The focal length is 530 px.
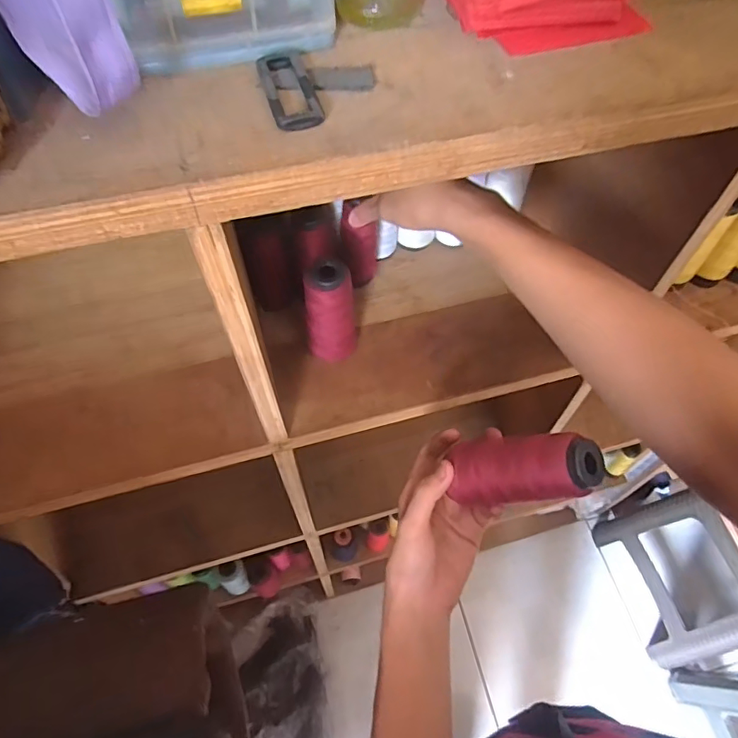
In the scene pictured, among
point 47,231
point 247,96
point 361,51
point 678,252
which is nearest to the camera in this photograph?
point 47,231

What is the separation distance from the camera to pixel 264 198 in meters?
0.252

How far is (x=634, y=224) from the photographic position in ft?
1.452

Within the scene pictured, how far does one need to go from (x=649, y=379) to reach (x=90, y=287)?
21.47 inches

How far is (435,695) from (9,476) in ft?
1.282

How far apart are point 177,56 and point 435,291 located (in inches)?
13.68

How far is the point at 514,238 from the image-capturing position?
348 millimetres

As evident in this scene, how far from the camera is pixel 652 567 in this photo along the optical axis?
1184 millimetres

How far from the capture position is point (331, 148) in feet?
0.813

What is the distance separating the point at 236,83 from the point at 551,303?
22.5cm

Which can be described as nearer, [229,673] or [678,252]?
[678,252]

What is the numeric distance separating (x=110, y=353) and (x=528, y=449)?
0.410 metres

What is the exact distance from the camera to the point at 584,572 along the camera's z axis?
52.88 inches

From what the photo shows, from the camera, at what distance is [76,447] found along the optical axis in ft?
1.543

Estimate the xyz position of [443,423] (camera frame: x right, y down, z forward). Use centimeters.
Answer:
(11.9, 8.6, 83.7)

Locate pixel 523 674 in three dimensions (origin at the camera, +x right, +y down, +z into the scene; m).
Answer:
(0.381, 0.754, 1.298)

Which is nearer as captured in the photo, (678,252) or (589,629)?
(678,252)

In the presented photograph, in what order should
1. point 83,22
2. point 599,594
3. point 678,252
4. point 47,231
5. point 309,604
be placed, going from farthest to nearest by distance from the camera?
1. point 599,594
2. point 309,604
3. point 678,252
4. point 47,231
5. point 83,22

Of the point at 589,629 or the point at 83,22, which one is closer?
the point at 83,22

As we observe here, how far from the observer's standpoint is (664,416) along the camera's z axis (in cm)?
29.9

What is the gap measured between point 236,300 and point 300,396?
0.688 ft

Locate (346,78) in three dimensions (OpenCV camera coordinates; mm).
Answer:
(-12, -152, 275)

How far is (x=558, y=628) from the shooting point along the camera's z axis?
4.329 ft
